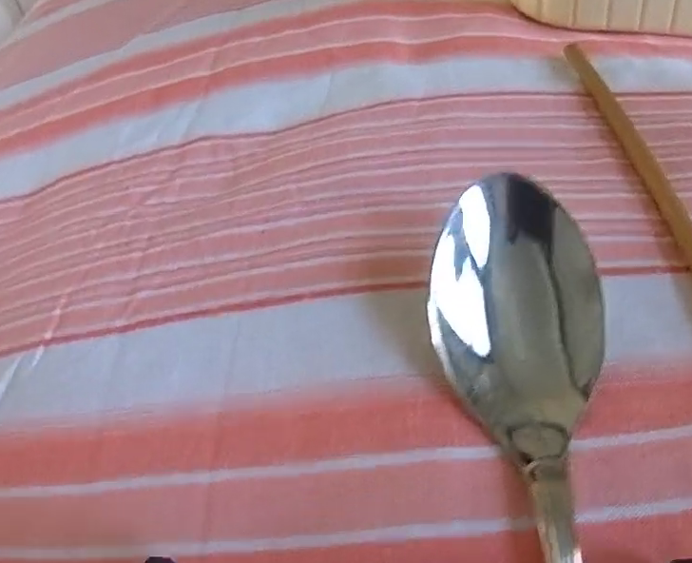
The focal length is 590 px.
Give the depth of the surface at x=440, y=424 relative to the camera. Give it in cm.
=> Around 12.6 cm
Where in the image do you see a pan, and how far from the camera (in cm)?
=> No pan in view
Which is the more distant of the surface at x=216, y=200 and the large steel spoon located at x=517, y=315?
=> The surface at x=216, y=200
